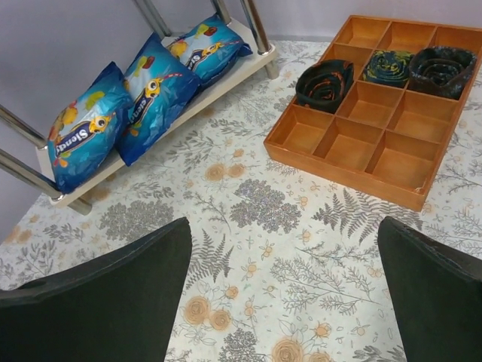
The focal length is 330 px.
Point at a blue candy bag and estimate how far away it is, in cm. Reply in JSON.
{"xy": [90, 124], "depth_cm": 56.2}
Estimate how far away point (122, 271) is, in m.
0.087
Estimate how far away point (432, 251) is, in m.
0.099
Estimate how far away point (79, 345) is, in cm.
7.0
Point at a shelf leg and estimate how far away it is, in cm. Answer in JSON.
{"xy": [39, 139], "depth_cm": 64.2}
